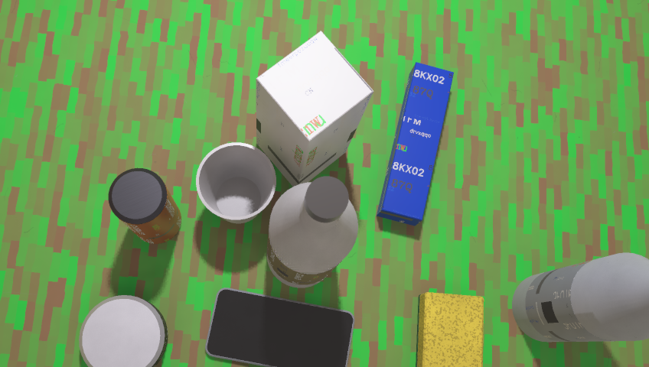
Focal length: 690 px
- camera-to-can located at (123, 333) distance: 69.8 centimeters
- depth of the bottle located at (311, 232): 53.2 centimeters
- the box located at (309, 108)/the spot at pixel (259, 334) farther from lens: The spot at pixel (259, 334)
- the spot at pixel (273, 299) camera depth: 74.6 centimeters
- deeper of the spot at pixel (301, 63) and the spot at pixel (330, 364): The spot at pixel (330, 364)
